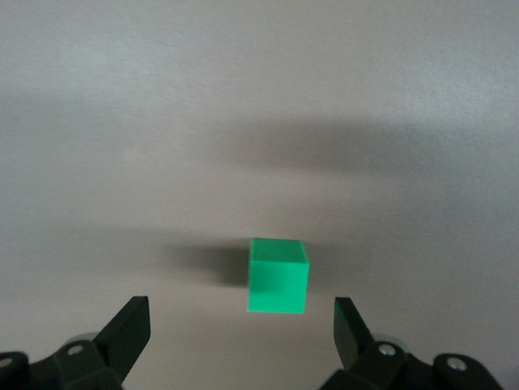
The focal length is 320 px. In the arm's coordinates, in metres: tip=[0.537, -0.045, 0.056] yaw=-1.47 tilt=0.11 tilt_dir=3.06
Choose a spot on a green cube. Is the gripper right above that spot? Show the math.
Green cube: at (277, 275)
Spot straight below the gripper: (243, 305)
Gap right in the image ≈ 0.020 m
Gap up in the image ≈ 0.018 m
Image right, in the arm's axes = (cos(yaw), sin(yaw)) = (cos(-1.47), sin(-1.47)) = (0.101, -0.995)
Image up, in the arm's axes = (-sin(yaw), cos(yaw)) = (0.995, 0.101)
Move = gap right * image right + gap up * image up = 0.020 * (0.101, -0.995) + 0.018 * (0.995, 0.101) = (0.020, -0.018) m
Goal = tip + move = (0.537, -0.045) + (0.020, -0.018) = (0.557, -0.063) m
Length of the move = sqrt(0.020^2 + (-0.018)^2) = 0.027 m
Lined up (within 0.02 m)? 0.027 >= 0.02, so no
